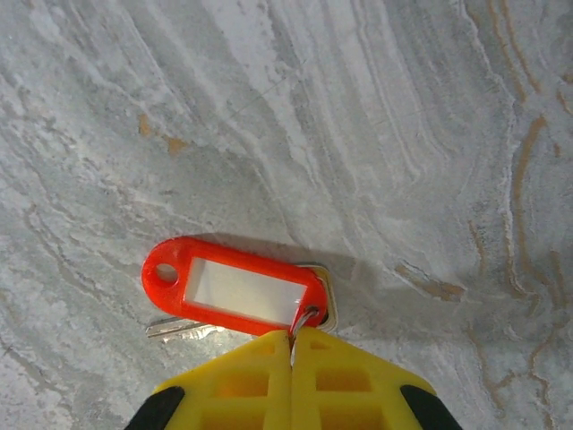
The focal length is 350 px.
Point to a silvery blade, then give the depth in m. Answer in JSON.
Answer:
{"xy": [179, 330], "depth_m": 0.098}

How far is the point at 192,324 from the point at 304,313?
3.1 cm

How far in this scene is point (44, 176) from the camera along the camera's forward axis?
0.079 m

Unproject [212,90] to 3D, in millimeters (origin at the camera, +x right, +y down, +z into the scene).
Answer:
(-16, -27, 75)

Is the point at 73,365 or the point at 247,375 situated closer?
the point at 247,375

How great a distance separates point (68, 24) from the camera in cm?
6.9

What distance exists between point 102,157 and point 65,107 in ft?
0.041

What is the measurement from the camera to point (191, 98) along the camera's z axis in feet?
0.248

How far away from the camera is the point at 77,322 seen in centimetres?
9.5

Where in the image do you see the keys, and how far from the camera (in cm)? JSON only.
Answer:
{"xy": [235, 293], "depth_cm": 9.2}

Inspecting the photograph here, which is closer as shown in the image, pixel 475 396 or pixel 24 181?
pixel 24 181

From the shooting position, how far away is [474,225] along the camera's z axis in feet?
0.306

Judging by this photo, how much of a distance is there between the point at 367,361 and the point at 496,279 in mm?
53

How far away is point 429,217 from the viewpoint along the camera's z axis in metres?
0.091

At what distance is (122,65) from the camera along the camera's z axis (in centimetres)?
7.2

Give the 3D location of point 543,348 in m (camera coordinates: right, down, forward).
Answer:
(0.083, 0.043, 0.112)

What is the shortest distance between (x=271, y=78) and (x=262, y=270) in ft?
0.153

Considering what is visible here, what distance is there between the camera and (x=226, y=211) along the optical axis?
0.086 m

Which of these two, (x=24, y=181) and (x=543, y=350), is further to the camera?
(x=543, y=350)
